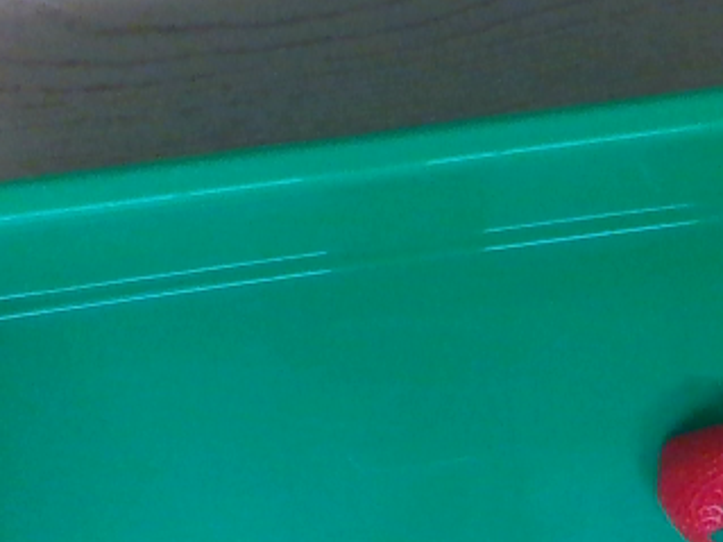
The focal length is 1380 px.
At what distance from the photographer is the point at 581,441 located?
27.6 centimetres

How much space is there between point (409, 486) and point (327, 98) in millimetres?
80

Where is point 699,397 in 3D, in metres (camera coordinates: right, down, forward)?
(0.068, 0.026, 0.276)

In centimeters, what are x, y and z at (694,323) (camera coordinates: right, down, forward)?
(6.7, 1.1, 27.6)

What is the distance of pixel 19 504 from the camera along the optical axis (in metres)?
0.278

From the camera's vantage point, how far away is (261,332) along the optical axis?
276mm

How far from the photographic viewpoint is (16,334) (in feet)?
0.908

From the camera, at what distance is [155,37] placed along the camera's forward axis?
28.0cm

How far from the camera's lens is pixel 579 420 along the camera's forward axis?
0.276 m

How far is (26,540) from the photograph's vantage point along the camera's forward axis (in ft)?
0.912

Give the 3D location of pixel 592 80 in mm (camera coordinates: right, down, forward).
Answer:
(47, -39, 278)

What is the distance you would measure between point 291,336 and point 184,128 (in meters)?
0.047

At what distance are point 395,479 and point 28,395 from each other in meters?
0.074

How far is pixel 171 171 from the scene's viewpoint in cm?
18.1

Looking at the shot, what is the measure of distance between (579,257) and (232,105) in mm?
76

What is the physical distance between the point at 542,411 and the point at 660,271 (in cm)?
3.7

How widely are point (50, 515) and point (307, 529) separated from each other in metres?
0.050

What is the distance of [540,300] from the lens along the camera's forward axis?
0.904ft
